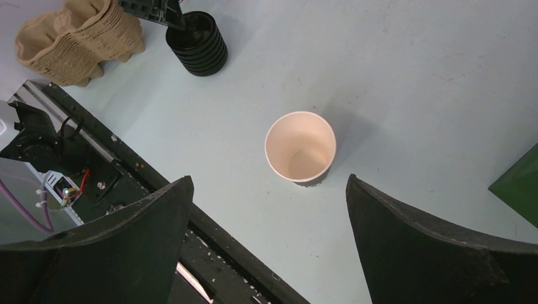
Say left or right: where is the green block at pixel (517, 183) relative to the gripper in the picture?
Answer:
right
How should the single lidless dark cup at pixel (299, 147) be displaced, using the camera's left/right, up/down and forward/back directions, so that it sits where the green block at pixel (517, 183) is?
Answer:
right: 23.9cm, then down: 4.4cm, then back: 11.0cm
